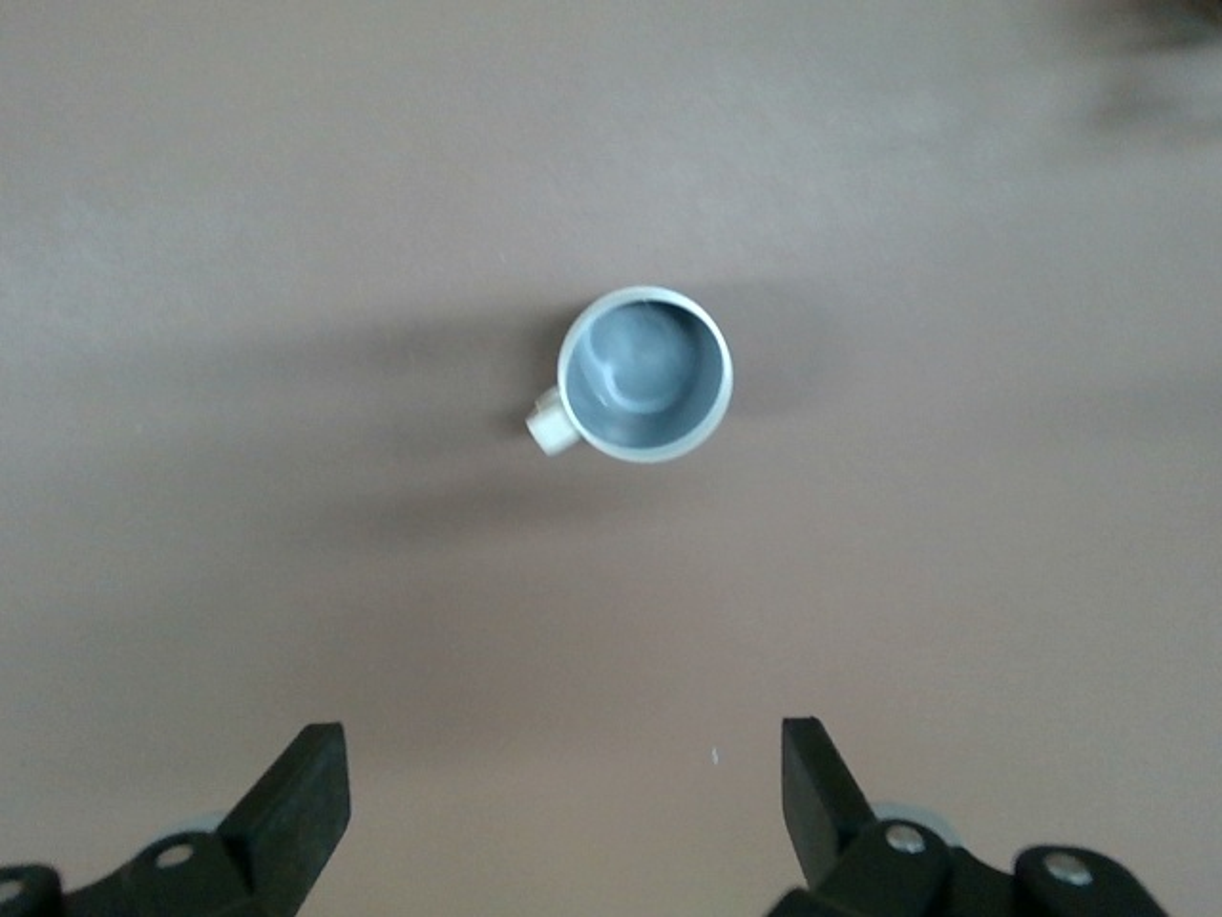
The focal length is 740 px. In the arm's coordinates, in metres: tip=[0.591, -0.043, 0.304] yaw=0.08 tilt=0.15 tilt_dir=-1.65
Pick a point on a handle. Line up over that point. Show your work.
Handle: pixel (548, 425)
Spot straight below the gripper: (604, 430)
Error right in the image ≈ -0.027 m
Error up in the image ≈ 0.019 m
Image right, in the arm's axes = (cos(yaw), sin(yaw)) = (cos(0.08), sin(0.08)) = (0.997, 0.080)
Image up, in the arm's axes = (-sin(yaw), cos(yaw)) = (-0.080, 0.997)
Move = error right · image right + error up · image up = -0.027 · (0.997, 0.080) + 0.019 · (-0.080, 0.997) = (-0.028, 0.017) m
Target = tip + move = (0.591, -0.043) + (-0.028, 0.017) = (0.563, -0.026) m
Distance to move = √((-0.028)² + 0.017²) = 0.033 m
Already lined up (within 0.02 m)? 0.033 ≥ 0.02, so no
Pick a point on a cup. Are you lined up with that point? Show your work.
Cup: pixel (642, 371)
Spot straight below the gripper: (604, 430)
Error right in the image ≈ 0.023 m
Error up in the image ≈ 0.036 m
Image right, in the arm's axes = (cos(yaw), sin(yaw)) = (cos(0.08), sin(0.08)) = (0.997, 0.080)
Image up, in the arm's axes = (-sin(yaw), cos(yaw)) = (-0.080, 0.997)
Move = error right · image right + error up · image up = 0.023 · (0.997, 0.080) + 0.036 · (-0.080, 0.997) = (0.020, 0.038) m
Target = tip + move = (0.591, -0.043) + (0.020, 0.038) = (0.611, -0.005) m
Distance to move = √(0.020² + 0.038²) = 0.043 m
Lined up (within 0.02 m)? 0.043 ≥ 0.02, so no
